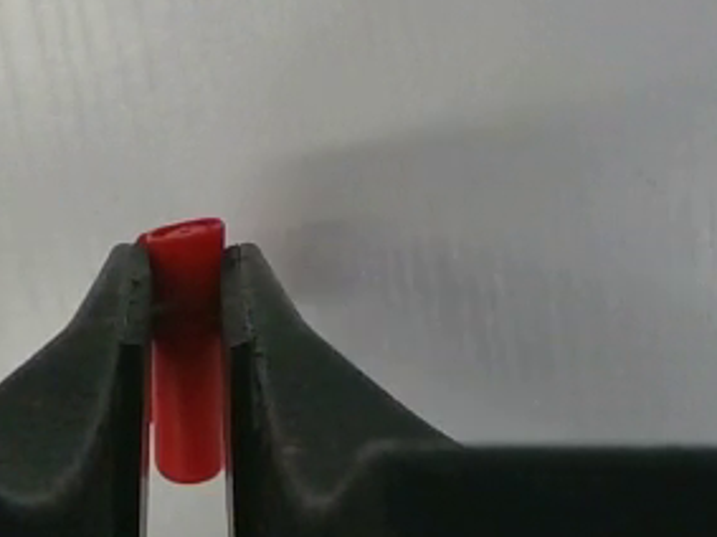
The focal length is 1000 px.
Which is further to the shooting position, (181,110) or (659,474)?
(181,110)

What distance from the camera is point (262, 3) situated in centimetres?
16.5

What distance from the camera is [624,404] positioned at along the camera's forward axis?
0.602 feet

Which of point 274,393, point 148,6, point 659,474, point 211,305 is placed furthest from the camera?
point 148,6

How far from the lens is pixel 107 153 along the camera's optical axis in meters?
0.177

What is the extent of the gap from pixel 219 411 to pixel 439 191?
0.053 metres

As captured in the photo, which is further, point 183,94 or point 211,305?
point 183,94

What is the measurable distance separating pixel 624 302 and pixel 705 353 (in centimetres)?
1.6

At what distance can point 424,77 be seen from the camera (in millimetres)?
167

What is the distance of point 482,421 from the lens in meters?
0.188

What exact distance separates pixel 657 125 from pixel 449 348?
0.169ft

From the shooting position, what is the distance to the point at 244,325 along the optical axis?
0.109 metres

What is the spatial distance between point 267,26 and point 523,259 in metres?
0.059

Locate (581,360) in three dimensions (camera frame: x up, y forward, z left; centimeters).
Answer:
(-1.5, 18.2, -3.7)

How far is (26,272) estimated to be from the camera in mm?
187

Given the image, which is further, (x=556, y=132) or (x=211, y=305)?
(x=556, y=132)

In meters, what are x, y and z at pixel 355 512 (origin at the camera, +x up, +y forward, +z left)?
(-0.011, 0.045, 0.000)

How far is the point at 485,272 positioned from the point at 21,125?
0.088m

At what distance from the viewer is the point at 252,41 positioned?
0.550ft

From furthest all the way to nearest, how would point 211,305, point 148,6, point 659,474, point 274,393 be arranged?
point 148,6 > point 211,305 > point 274,393 > point 659,474

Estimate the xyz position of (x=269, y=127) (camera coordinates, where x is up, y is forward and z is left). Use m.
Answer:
(0.025, 0.173, 0.015)

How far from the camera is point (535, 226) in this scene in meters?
0.174

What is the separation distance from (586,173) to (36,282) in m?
0.102
